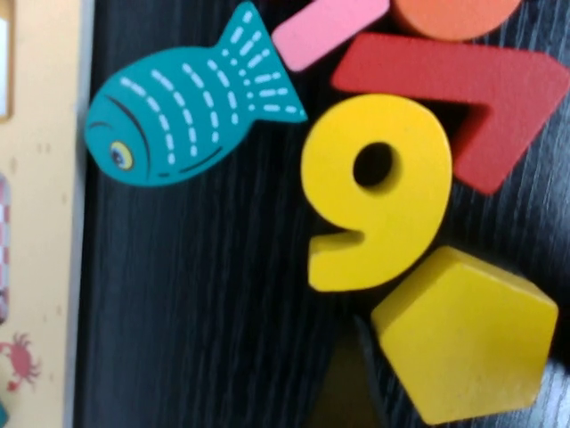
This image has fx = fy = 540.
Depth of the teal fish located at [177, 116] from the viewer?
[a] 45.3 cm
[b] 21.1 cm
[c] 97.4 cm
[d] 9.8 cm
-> d
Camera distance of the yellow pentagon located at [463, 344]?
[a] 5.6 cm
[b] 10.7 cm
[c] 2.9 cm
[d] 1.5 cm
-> b
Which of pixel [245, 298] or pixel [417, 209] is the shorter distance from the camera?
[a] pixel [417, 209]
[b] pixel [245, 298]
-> a
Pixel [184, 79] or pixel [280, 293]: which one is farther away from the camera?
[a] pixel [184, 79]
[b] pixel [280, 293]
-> b
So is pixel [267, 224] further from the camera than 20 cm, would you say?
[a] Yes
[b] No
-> b
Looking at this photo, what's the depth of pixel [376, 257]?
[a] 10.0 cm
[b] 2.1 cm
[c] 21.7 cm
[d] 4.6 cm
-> a
